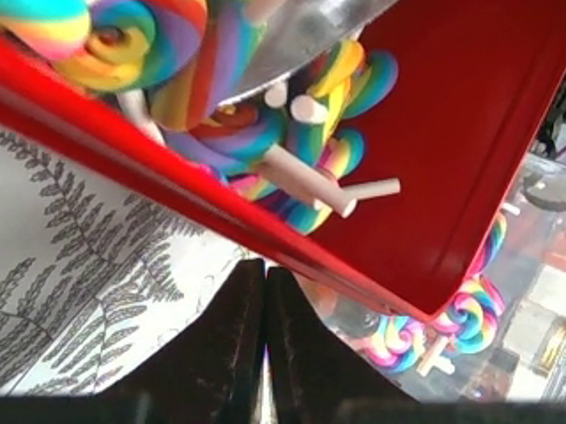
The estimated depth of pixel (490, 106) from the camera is 17.7 centimeters.
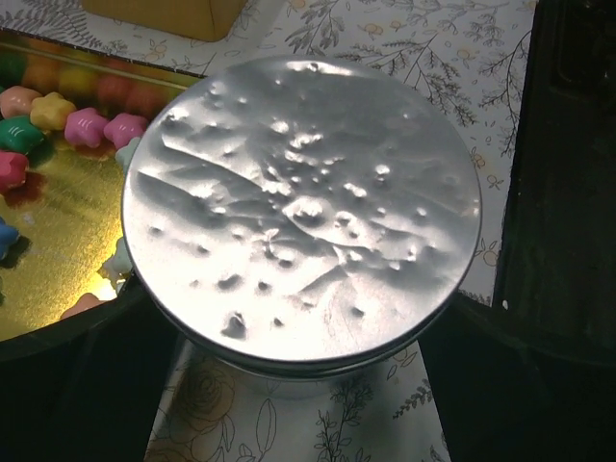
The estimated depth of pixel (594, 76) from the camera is 26.7 centimeters.
